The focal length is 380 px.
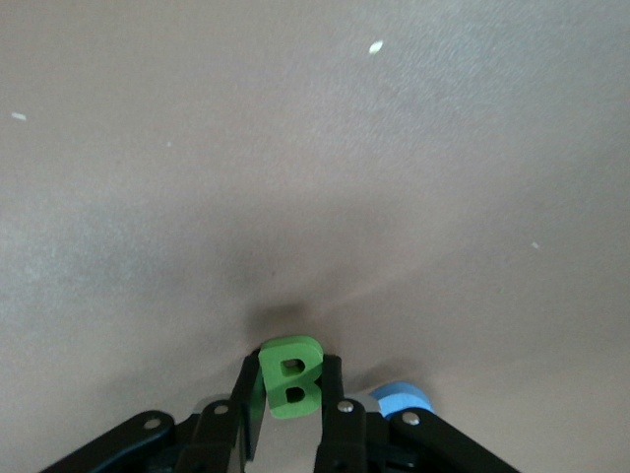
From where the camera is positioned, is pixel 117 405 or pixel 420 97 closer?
pixel 420 97

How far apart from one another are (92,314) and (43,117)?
8.0cm

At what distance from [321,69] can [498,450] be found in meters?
0.18

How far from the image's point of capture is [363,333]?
157mm

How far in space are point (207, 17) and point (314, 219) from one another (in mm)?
84

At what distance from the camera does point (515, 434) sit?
165 millimetres

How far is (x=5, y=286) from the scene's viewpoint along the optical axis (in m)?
0.16

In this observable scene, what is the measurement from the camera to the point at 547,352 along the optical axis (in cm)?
15.8

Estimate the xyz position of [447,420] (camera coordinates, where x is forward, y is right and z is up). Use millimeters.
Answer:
(163, 56, -79)

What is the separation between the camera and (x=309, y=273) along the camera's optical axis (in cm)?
15.3

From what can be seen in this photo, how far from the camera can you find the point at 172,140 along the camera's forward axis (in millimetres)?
145

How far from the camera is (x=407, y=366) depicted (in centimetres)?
16.0

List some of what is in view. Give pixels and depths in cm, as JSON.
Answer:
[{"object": "blue letter", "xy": [402, 398], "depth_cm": 15.2}]

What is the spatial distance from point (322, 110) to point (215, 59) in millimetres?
44

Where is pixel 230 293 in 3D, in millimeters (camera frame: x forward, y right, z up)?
(155, -35, -22)

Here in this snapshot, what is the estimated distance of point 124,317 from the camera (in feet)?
0.52
